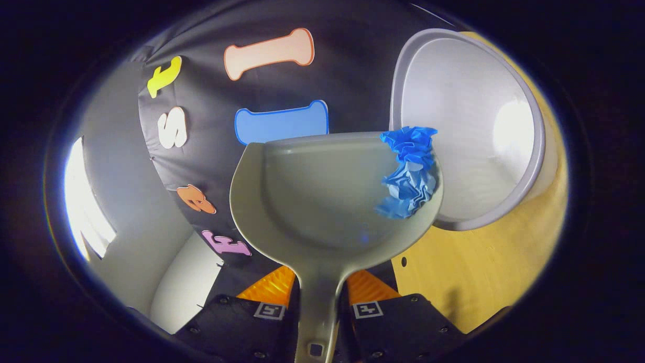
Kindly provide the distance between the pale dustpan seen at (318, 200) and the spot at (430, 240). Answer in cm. 50.2 cm
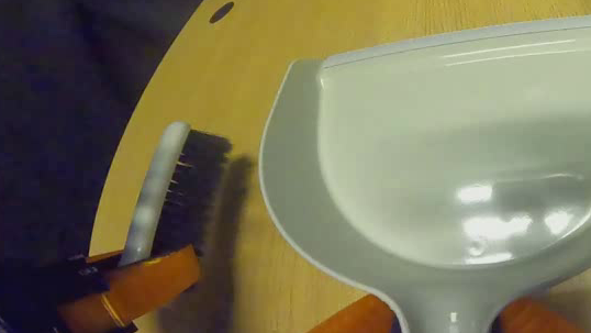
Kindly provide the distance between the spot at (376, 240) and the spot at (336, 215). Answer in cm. 2.3 cm
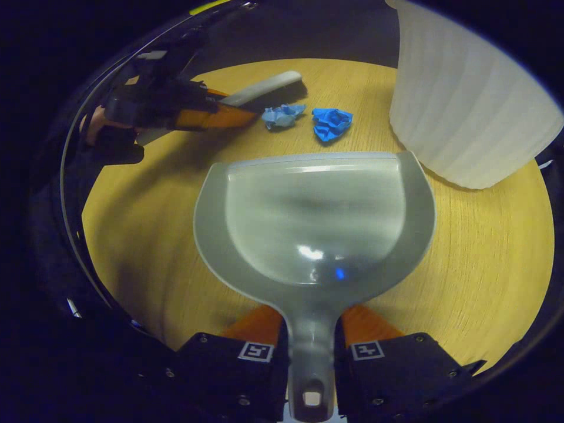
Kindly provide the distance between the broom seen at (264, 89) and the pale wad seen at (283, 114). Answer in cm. 6.2 cm
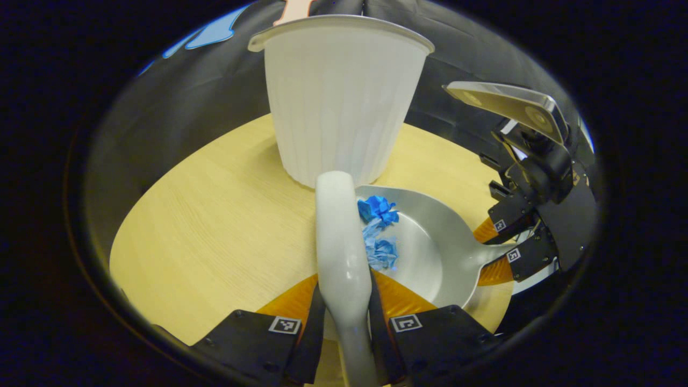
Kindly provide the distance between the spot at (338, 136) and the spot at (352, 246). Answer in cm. 12.3 cm
